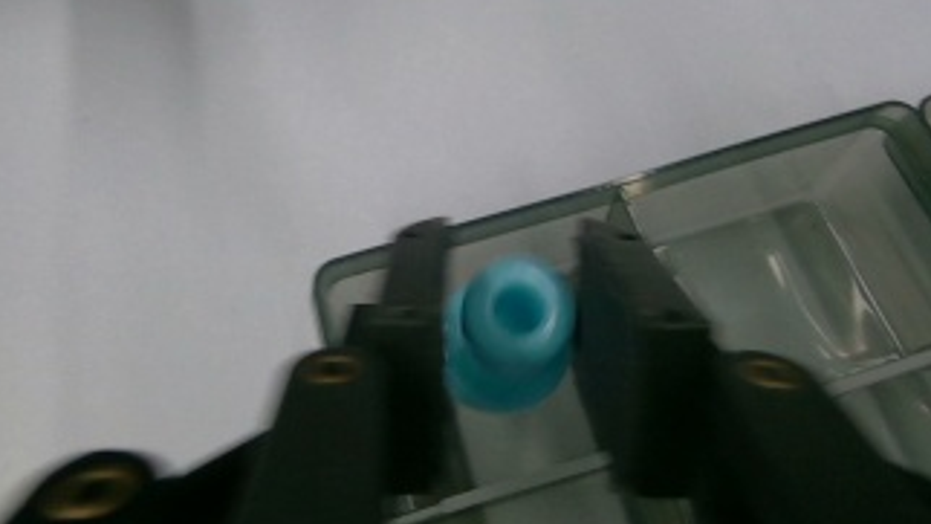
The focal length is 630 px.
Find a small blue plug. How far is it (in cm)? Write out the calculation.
Pixel: (504, 337)
Opposite edges: (502, 413), (514, 260)
Size in pixels = sqrt((514 - 502)^2 + (413 - 260)^2) = 153 px
Physical size ≈ 2.3 cm
Distance from the camera = focal length * physical size / size in pixels = 630 * 2.3 / 153 = 9.5 cm
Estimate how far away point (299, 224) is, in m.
0.177
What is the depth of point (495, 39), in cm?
19.9
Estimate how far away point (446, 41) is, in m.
0.199
